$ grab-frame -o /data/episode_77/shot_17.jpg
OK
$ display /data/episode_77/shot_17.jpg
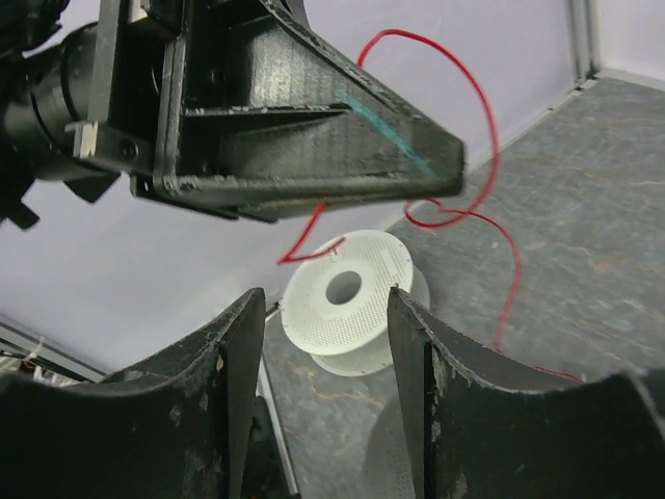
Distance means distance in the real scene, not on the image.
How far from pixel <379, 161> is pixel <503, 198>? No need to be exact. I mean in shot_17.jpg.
55 cm.
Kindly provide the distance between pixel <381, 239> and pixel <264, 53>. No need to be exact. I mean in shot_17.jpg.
46 cm.
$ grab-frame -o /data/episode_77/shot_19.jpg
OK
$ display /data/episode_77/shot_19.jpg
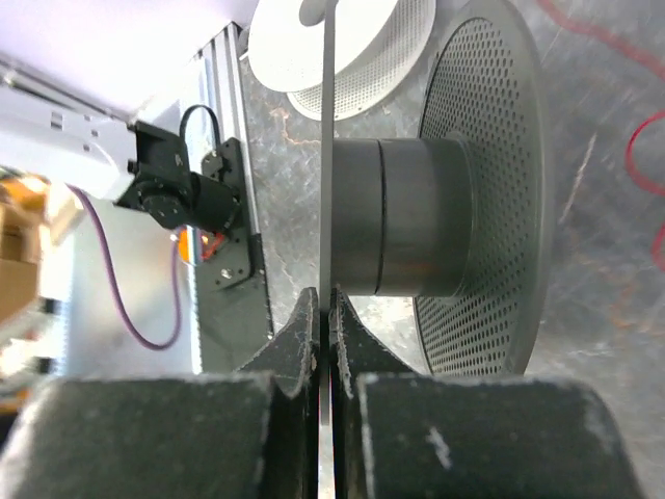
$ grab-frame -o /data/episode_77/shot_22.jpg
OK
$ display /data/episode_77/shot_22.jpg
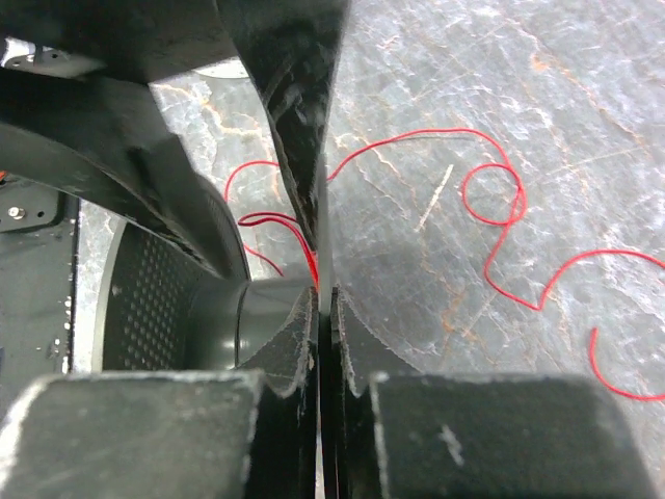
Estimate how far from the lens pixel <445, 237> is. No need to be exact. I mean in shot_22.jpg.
33 cm.
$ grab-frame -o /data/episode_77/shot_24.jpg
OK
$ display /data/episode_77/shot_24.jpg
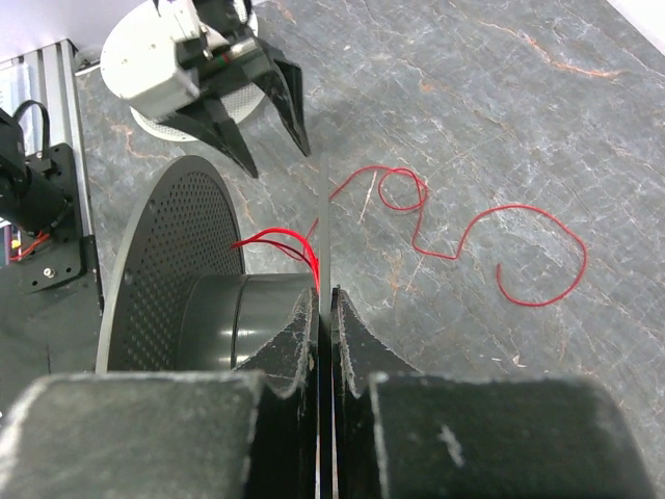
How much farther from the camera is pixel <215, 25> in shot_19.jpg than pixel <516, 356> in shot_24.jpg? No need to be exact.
25 cm.
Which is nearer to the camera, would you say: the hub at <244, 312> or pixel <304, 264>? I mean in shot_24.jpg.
The hub at <244, 312>.
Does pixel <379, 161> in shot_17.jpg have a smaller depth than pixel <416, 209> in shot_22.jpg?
Yes.
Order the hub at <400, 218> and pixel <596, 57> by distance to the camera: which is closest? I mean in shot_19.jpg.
The hub at <400, 218>.
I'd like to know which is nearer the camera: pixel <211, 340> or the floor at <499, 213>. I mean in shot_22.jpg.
Pixel <211, 340>.
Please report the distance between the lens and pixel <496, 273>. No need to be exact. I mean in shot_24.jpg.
40 cm.
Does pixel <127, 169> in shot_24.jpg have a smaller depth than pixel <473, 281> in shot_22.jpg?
No.
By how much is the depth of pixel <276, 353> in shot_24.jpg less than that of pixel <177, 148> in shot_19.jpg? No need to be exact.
34 cm.
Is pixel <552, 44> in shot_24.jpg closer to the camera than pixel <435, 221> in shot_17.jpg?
Yes.
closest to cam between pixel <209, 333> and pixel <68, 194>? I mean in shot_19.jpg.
Pixel <209, 333>.
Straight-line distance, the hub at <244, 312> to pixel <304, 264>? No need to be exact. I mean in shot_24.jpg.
25 cm.
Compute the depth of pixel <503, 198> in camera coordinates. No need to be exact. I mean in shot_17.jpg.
60 cm.
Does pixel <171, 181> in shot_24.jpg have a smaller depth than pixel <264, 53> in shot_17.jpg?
No.
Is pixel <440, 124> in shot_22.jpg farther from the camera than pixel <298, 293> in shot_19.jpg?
No.
